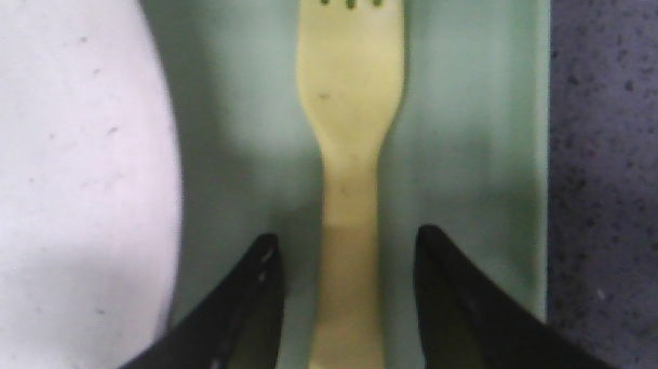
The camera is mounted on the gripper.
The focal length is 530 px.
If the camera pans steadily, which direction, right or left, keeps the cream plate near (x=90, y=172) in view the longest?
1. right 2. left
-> 2
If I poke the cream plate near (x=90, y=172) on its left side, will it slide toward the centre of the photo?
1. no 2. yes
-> 2
